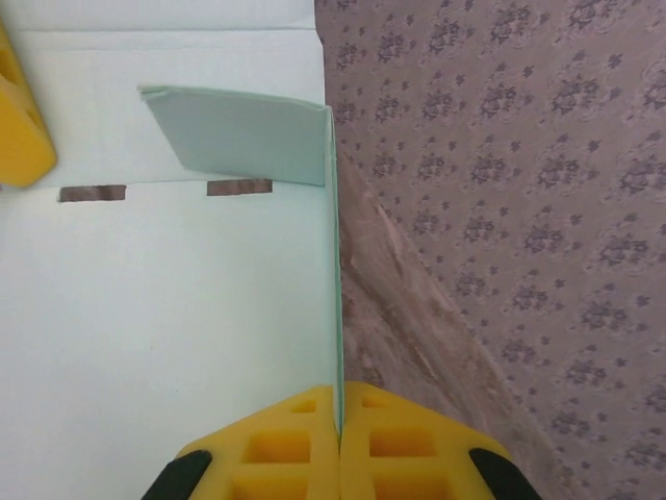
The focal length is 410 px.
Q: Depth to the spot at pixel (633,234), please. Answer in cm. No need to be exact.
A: The camera is 45 cm from the spot at pixel (633,234).
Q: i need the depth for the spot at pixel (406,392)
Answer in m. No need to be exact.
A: Estimated at 0.49 m.
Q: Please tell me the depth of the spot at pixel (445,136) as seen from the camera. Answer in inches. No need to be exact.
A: Close to 23 in.
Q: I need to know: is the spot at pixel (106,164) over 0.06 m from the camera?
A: yep
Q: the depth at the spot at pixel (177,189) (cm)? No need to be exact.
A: Roughly 13 cm from the viewpoint.
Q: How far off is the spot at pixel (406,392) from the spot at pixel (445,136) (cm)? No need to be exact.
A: They're about 35 cm apart.
